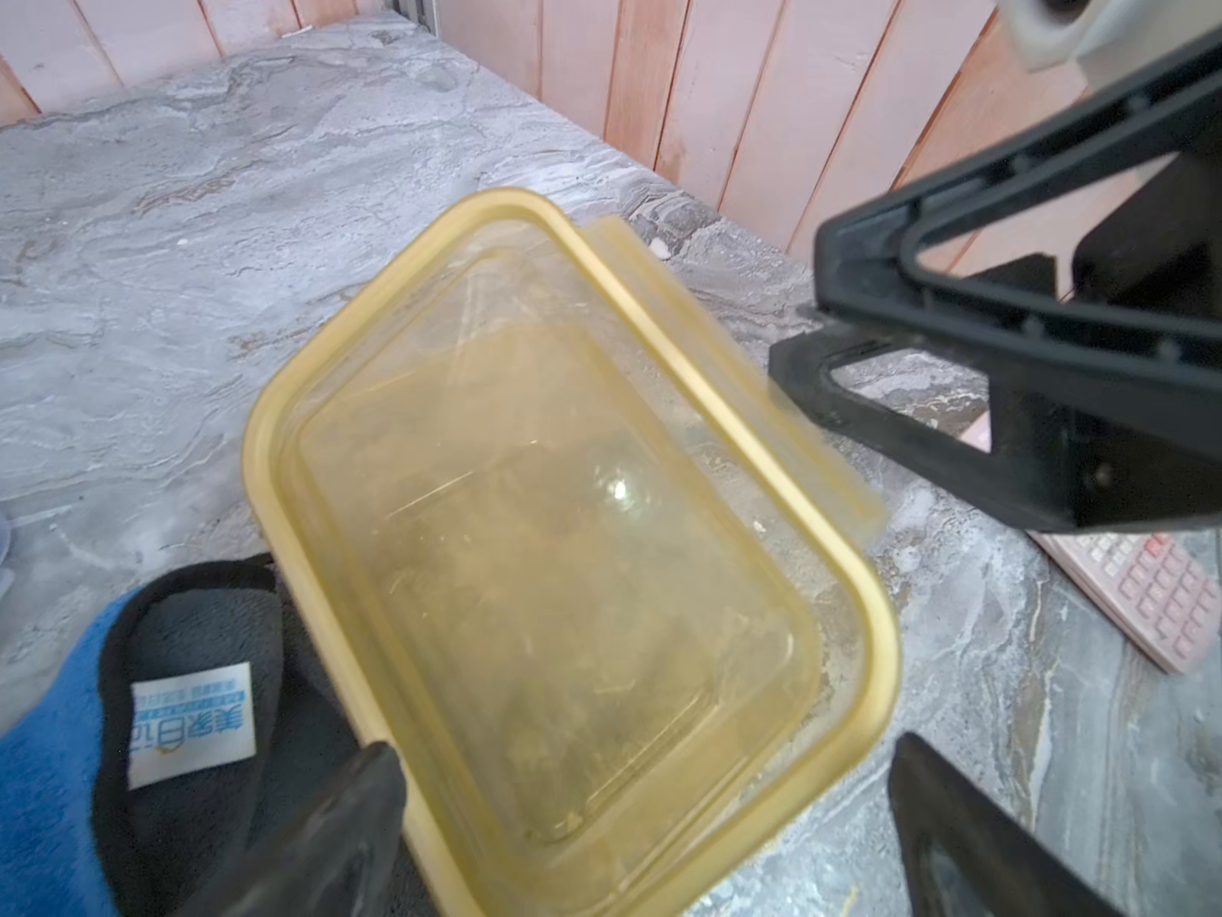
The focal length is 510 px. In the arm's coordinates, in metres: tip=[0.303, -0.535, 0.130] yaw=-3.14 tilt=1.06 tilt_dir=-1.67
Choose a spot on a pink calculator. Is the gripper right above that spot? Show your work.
Pink calculator: at (1146, 584)
Where the gripper would land: (591, 793)
Offset right in the picture ≈ 0.291 m
Offset up in the picture ≈ 0.093 m
Picture right, in the arm's axes = (cos(yaw), sin(yaw)) = (cos(-3.14), sin(-3.14)) = (-1.000, -0.002)
Picture up, in the arm's axes = (-sin(yaw), cos(yaw)) = (0.002, -1.000)
Move = offset right × picture right + offset up × picture up = 0.291 × (-1.000, -0.002) + 0.093 × (0.002, -1.000) = (-0.291, -0.094) m
Target = tip + move = (0.303, -0.535) + (-0.291, -0.094) = (0.012, -0.629) m
Length of the move = √((-0.291)² + (-0.094)²) = 0.306 m
Lined up (within 0.02 m)? 0.306 ≥ 0.02, so no
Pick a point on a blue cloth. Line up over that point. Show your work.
Blue cloth: at (42, 867)
Where the gripper would land: (591, 793)
Offset right in the picture ≈ -0.139 m
Offset up in the picture ≈ -0.019 m
Picture right, in the arm's axes = (cos(yaw), sin(yaw)) = (cos(-3.14), sin(-3.14)) = (-1.000, -0.002)
Picture up, in the arm's axes = (-sin(yaw), cos(yaw)) = (0.002, -1.000)
Move = offset right × picture right + offset up × picture up = -0.139 × (-1.000, -0.002) + (-0.019) × (0.002, -1.000) = (0.139, 0.019) m
Target = tip + move = (0.303, -0.535) + (0.139, 0.019) = (0.442, -0.516) m
Length of the move = √(0.139² + 0.019²) = 0.140 m
Lined up to begin with (within 0.02 m)? 0.140 ≥ 0.02, so no
